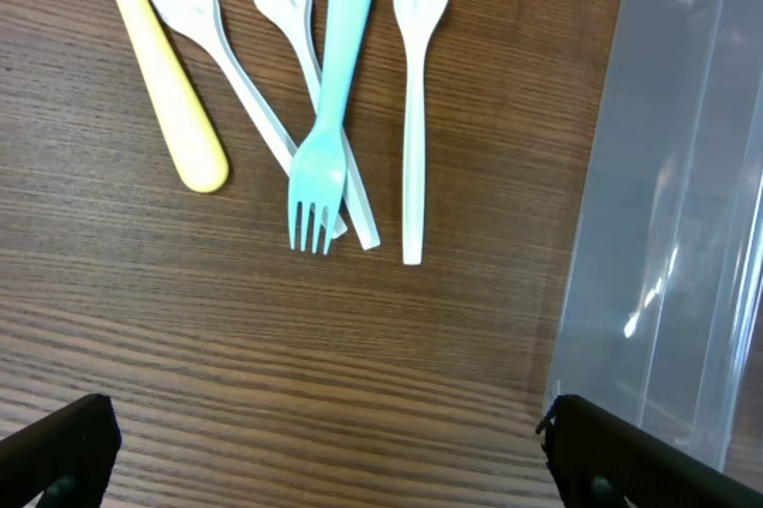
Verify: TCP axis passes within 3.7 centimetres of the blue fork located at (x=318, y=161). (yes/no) yes
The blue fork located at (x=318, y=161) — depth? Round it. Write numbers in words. twenty-one centimetres
